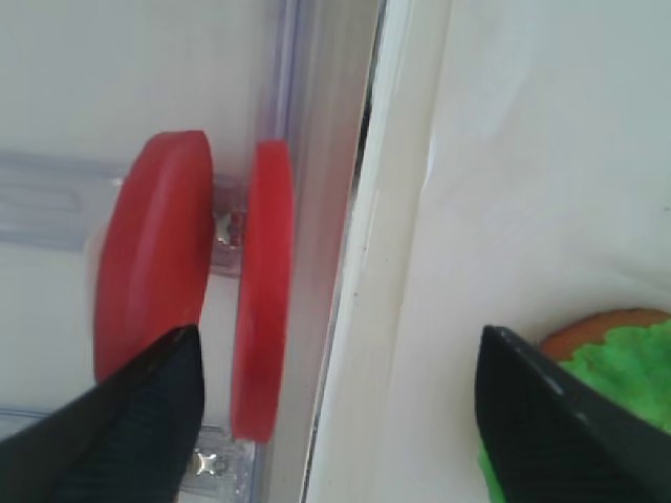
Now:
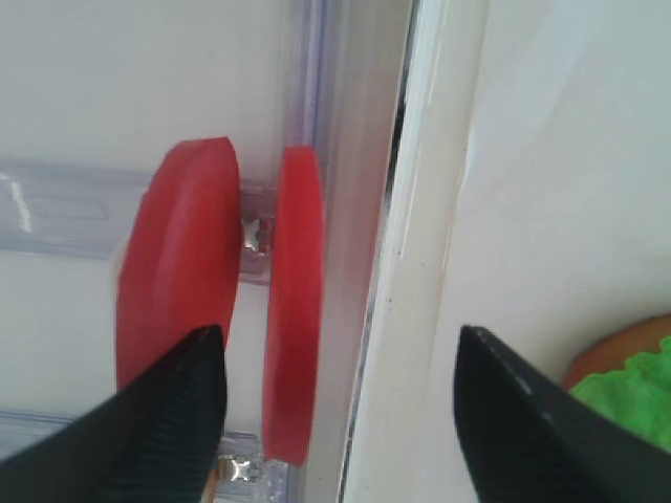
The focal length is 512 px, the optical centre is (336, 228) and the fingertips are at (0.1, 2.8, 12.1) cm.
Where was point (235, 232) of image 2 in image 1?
[207, 225]
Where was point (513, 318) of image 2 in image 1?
[472, 313]
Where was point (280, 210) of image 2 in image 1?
[252, 198]
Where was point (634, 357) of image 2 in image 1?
[581, 349]
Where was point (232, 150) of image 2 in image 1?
[207, 144]
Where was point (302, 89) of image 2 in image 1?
[275, 88]
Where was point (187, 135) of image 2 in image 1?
[162, 128]
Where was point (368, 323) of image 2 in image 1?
[334, 316]
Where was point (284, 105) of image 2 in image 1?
[257, 103]
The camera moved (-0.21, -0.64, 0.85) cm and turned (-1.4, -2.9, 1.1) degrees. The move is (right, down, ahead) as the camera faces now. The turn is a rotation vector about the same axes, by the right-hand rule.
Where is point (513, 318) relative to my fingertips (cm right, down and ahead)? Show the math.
In image 1: (472, 313)
Lens distortion: small
Corrected for the turn = (472, 313) rotated by (1.4, 2.9, -1.1) degrees = (501, 298)
Shift in y = 298 - 318 = -20 px
Pixels from centre = 298 - 228 = 70 px
Depth = (focal length * move down - pixels from centre * move ahead) / shift = (512 * (-0.64) - 70 * 0.85) / (-20) = (-327.68 - 59.5) / (-20) = -387.18 / (-20) = 19.4 cm
Right of the camera = (x - centre x) * depth / focal length = (513 - 336) * 19.4 / 512 = 6.7 cm
Down from the camera = (y - centre y) * depth / focal length = (318 - 228) * 19.4 / 512 = 3.4 cm
Offset = (right, down, depth) - fingertips = (6.7, 3.4, 19.4) - (0.1, 2.8, 12.1) = (6.6, 0.6, 7.3) cm
If I closed now, would that point be between the fingertips? no
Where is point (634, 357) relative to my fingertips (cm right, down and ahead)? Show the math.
In image 1: (581, 349)
Lens distortion: small
Corrected for the turn = (581, 349) rotated by (1.4, 2.9, -1.1) degrees = (614, 334)
Shift in y = 334 - 357 = -23 px
Pixels from centre = 334 - 228 = 106 px
Depth = (focal length * move down - pixels from centre * move ahead) / shift = (512 * (-0.64) - 106 * 0.85) / (-23) = (-327.68 - 90.1) / (-23) = -417.78 / (-23) = 18.2 cm
Right of the camera = (x - centre x) * depth / focal length = (634 - 336) * 18.2 / 512 = 10.6 cm
Down from the camera = (y - centre y) * depth / focal length = (357 - 228) * 18.2 / 512 = 4.6 cm
Offset = (right, down, depth) - fingertips = (10.6, 4.6, 18.2) - (0.1, 2.8, 12.1) = (10.5, 1.8, 6.1) cm
If I closed now, would that point be between the fingertips? no
